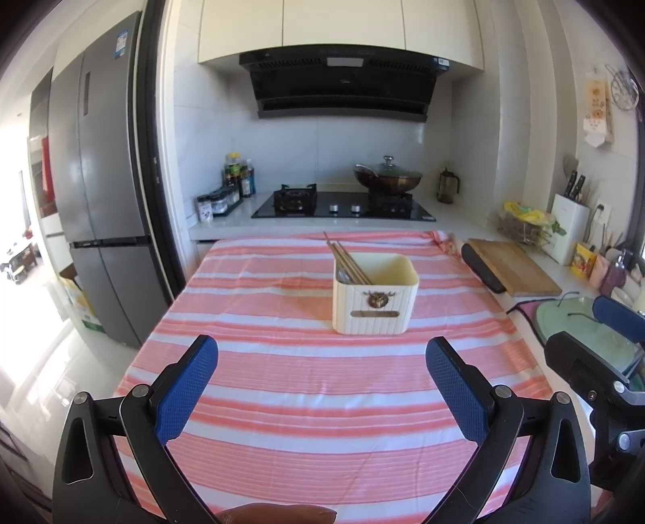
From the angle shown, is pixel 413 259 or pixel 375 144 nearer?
pixel 413 259

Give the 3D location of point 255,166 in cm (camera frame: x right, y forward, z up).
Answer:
(-37.1, 132.0, 57.7)

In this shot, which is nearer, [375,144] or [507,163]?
[507,163]

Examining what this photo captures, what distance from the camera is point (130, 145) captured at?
662 millimetres

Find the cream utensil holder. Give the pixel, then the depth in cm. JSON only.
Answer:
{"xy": [375, 298], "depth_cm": 44.5}

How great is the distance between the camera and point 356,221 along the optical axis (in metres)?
0.91

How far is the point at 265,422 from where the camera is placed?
1.064 feet

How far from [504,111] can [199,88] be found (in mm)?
1301

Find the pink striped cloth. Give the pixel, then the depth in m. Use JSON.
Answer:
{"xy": [282, 383], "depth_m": 0.393}

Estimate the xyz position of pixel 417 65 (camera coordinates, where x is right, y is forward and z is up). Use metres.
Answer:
(0.416, 0.744, 0.861)

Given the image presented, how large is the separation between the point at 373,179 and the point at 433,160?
56.8 centimetres

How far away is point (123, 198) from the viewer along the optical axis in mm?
773

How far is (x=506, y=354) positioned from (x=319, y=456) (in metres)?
0.43

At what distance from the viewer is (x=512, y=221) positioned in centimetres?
75.9

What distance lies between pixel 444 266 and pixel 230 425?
71.4 cm

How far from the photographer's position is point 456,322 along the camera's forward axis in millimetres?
505

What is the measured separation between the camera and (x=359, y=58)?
0.76m

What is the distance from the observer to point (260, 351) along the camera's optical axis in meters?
0.46

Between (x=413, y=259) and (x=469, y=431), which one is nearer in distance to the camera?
(x=469, y=431)
